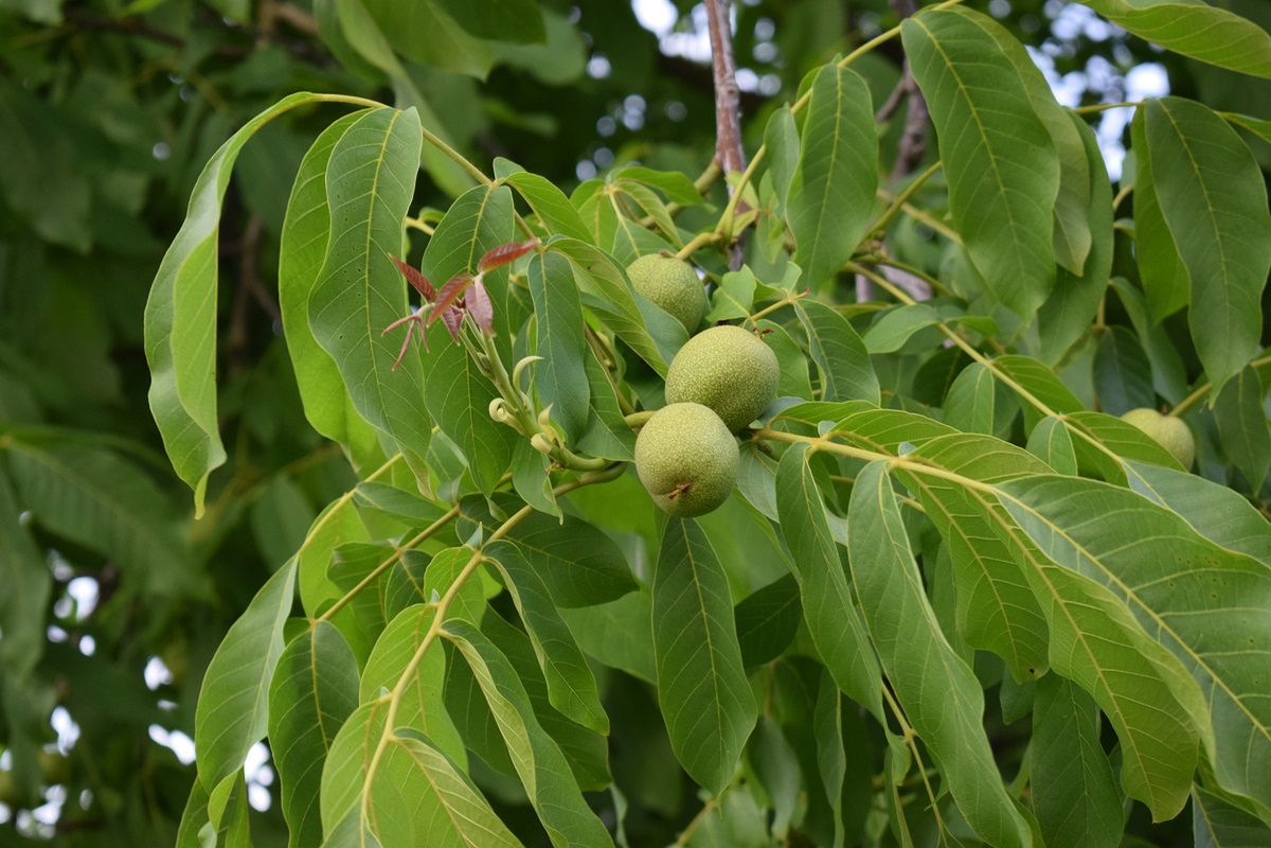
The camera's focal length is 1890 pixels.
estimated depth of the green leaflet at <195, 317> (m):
0.694
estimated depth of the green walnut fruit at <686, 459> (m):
0.686
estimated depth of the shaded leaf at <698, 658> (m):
0.745
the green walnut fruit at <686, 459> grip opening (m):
0.042
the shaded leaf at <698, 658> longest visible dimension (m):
0.109
